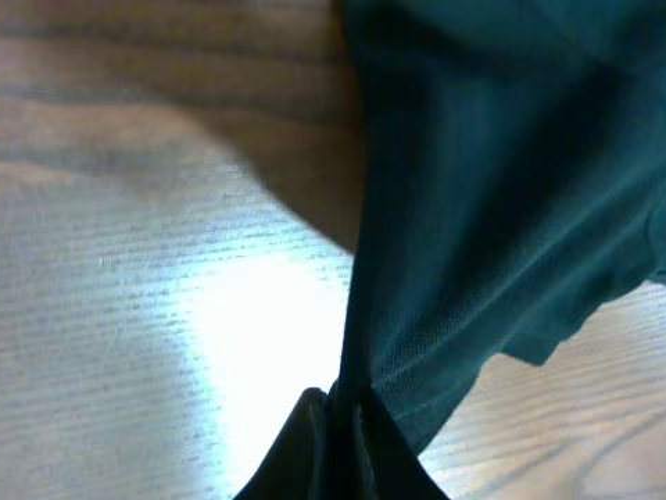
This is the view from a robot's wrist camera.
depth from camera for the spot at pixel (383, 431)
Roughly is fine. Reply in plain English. The spot at pixel (383, 431) has a depth from the camera of 7 cm.
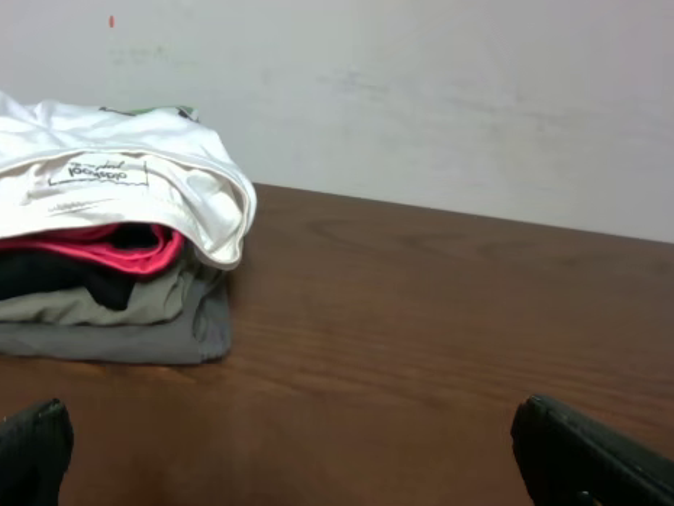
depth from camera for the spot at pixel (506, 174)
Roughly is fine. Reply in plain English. The spot at pixel (506, 174) has a depth from the camera of 65 cm.
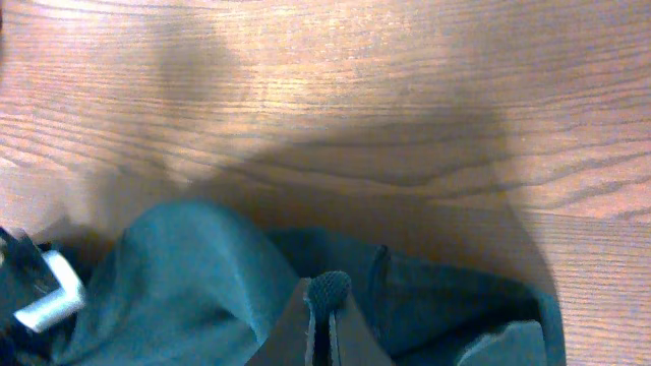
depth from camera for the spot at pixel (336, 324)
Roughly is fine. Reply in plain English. The spot at pixel (336, 324) has a depth from the camera of 7 cm.
